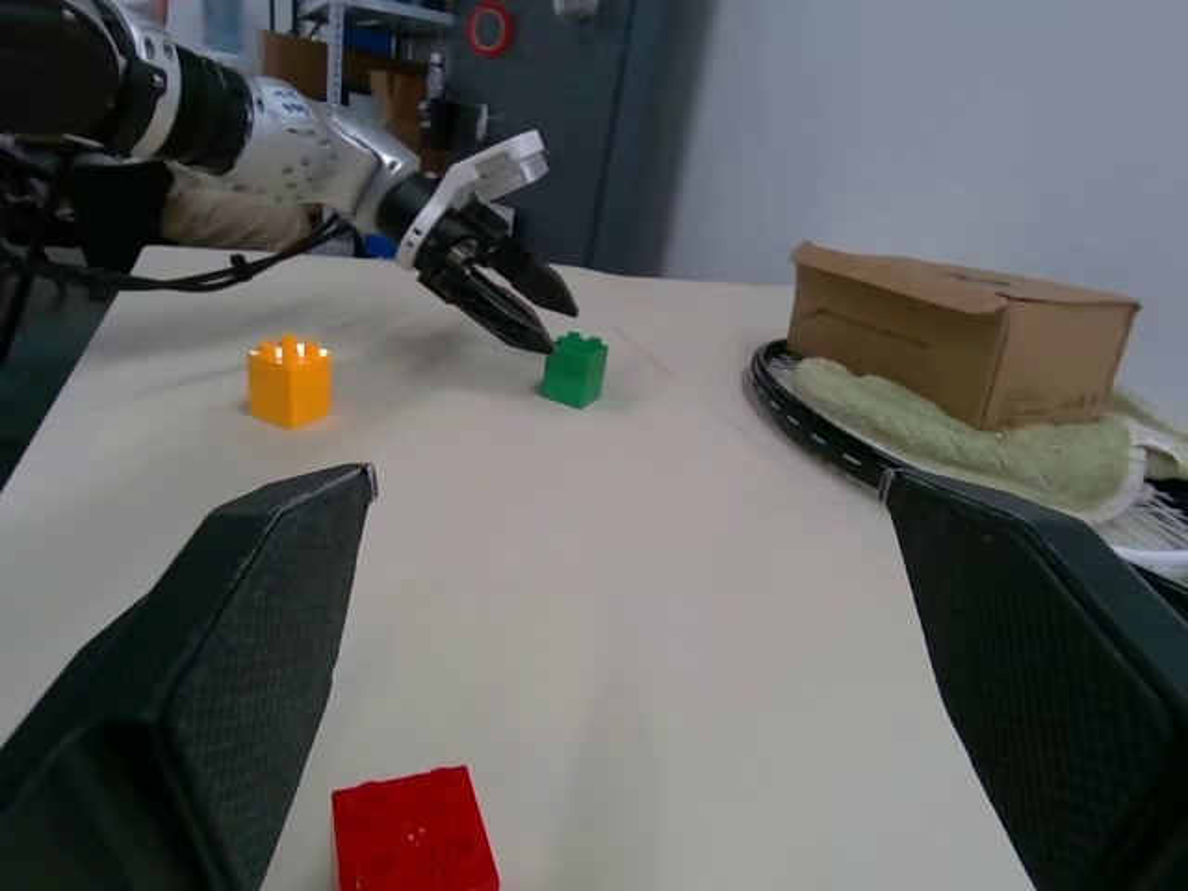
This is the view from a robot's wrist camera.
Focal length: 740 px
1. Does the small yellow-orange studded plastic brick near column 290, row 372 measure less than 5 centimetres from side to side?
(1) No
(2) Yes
2
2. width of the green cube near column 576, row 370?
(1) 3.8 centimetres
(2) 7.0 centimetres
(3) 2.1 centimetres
1
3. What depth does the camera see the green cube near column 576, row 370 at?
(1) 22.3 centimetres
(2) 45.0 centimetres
2
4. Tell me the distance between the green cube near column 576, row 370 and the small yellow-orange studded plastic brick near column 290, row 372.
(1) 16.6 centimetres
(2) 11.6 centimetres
1
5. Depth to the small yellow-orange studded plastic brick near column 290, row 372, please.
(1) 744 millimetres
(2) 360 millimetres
2
